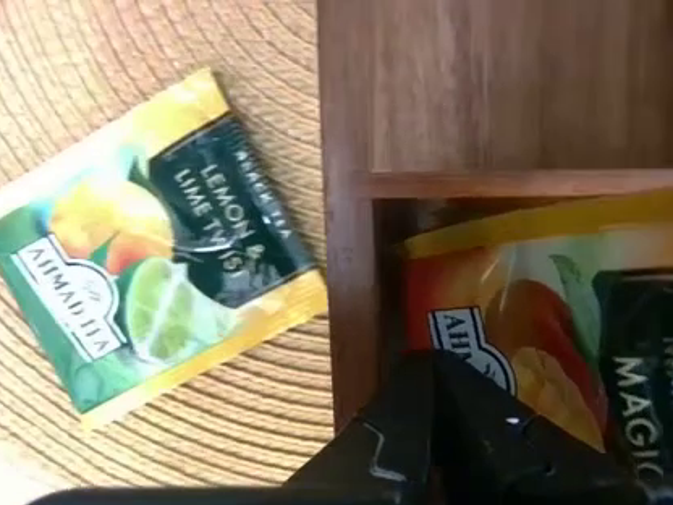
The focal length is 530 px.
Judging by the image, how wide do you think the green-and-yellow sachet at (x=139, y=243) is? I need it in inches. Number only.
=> 2.9
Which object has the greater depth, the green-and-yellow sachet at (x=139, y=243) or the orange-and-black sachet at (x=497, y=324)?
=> green-and-yellow sachet
